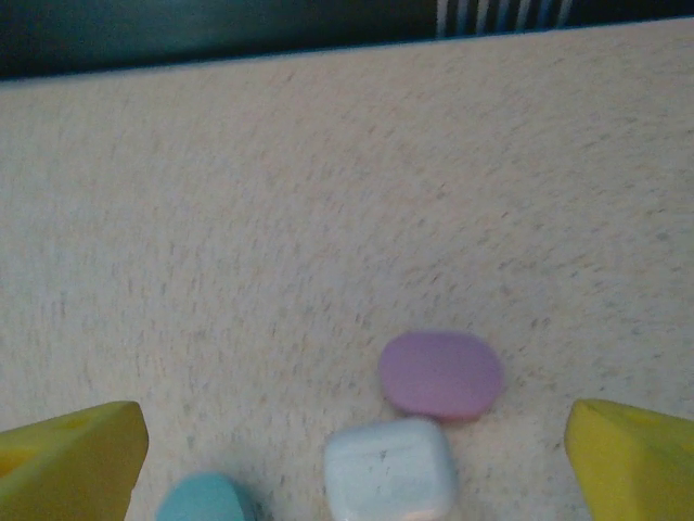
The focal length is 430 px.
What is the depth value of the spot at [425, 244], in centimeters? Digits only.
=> 27.1
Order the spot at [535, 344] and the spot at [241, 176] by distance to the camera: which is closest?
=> spot at [535, 344]
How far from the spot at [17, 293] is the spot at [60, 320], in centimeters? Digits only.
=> 4.7
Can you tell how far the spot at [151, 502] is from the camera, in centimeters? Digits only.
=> 21.3
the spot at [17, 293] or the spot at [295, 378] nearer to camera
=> spot at [295, 378]
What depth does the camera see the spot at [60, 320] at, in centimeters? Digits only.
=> 27.6
